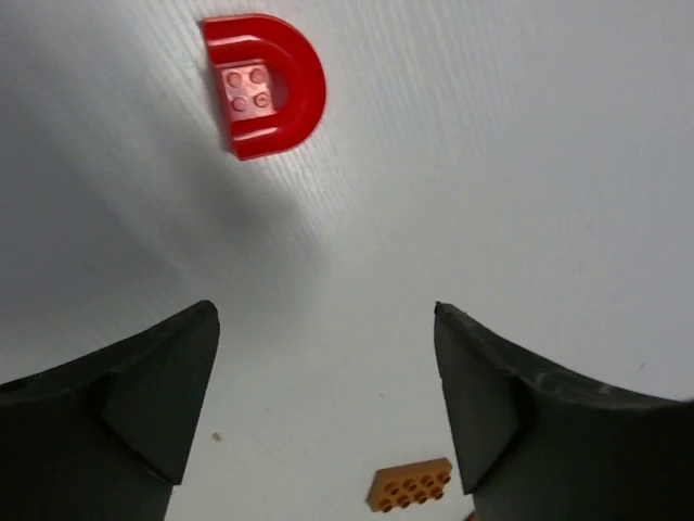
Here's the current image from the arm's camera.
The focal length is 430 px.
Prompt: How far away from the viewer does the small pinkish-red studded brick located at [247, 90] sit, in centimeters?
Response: 15.3

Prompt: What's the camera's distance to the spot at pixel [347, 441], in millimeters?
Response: 270

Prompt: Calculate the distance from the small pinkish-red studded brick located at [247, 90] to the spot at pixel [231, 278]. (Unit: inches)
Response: 3.2

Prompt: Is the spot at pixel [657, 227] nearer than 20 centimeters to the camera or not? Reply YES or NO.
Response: NO

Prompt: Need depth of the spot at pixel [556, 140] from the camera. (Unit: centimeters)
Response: 24.6

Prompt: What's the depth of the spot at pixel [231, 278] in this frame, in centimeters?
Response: 19.5

